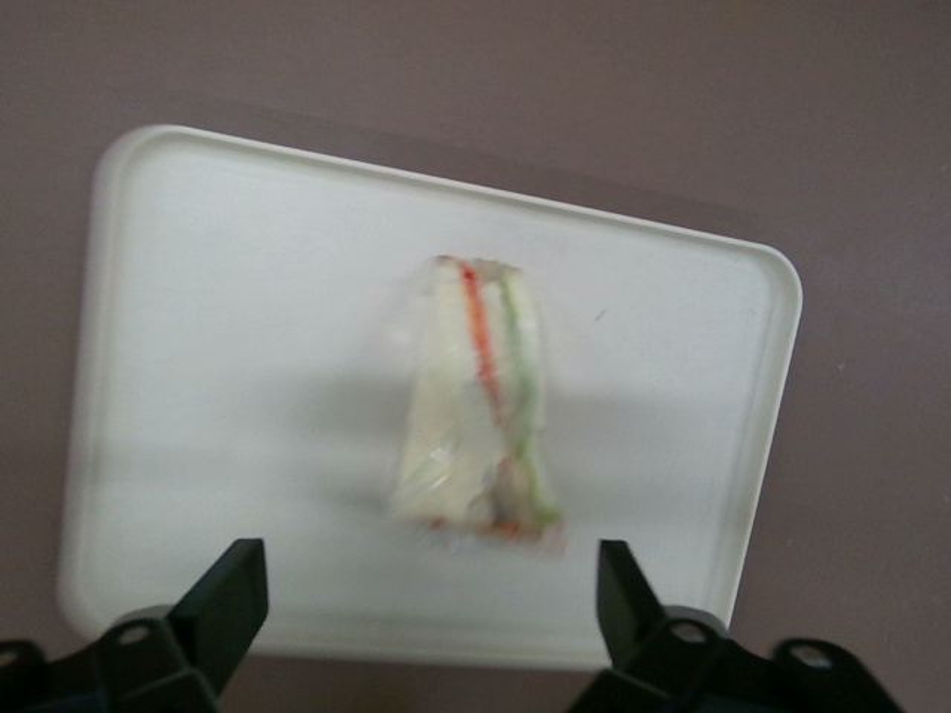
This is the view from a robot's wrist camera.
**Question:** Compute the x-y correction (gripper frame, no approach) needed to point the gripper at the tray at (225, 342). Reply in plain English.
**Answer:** It's 115 millimeters left and 42 millimeters up in the gripper's frame.

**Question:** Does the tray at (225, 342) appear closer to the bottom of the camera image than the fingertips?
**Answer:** No.

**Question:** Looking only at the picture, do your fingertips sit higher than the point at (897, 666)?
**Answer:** Yes.

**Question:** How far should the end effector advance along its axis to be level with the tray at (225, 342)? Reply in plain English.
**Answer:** About 136 millimeters.

